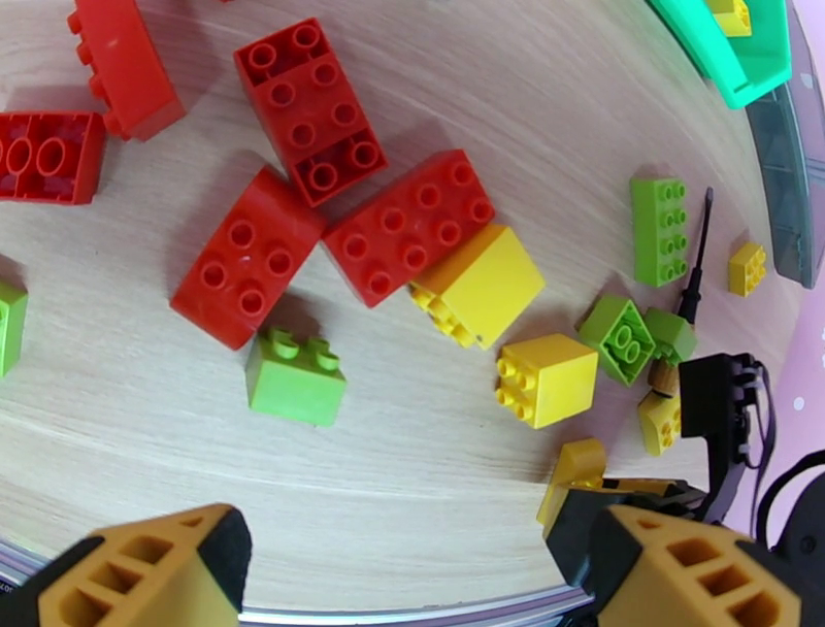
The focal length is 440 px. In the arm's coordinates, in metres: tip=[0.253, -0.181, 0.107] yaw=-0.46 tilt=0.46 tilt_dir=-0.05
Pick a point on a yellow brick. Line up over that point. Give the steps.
Yellow brick: at (473, 295)
Where the gripper would land: (339, 406)
Gap right in the image: about 0.053 m
Gap up in the image: about 0.035 m
Image right, in the arm's axes = (cos(yaw), sin(yaw)) = (cos(-0.46), sin(-0.46)) = (0.896, -0.444)
Image up, in the arm's axes = (-sin(yaw), cos(yaw)) = (0.444, 0.896)
Move = gap right * image right + gap up * image up = 0.053 * (0.896, -0.444) + 0.035 * (0.444, 0.896) = (0.063, 0.008) m
Target = tip + move = (0.253, -0.181) + (0.063, 0.008) = (0.316, -0.173) m
Distance to move = sqrt(0.063^2 + 0.008^2) = 0.064 m
Lined up before moving (within 0.02 m)? 0.064 >= 0.02, so no
